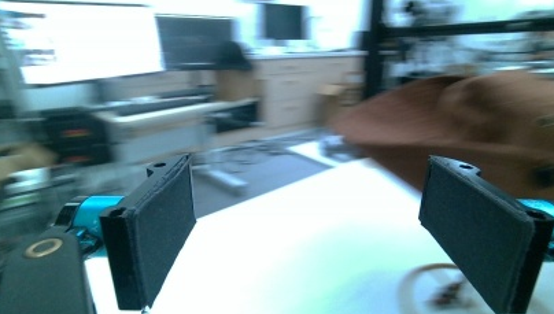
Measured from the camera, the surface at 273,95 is 129 inches away.
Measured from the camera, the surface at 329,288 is 16 inches away.
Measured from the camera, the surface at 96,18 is 60 inches away.
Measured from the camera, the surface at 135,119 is 58 inches away.
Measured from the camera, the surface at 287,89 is 131 inches away.
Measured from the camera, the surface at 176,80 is 105 inches away.
